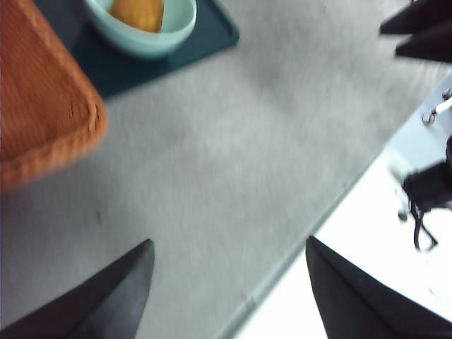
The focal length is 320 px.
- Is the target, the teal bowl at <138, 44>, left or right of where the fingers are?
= left
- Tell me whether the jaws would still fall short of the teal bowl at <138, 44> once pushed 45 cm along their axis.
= No
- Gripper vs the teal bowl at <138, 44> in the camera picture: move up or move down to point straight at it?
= up
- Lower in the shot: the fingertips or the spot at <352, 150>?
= The fingertips
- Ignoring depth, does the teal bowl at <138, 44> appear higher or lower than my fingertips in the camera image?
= Higher
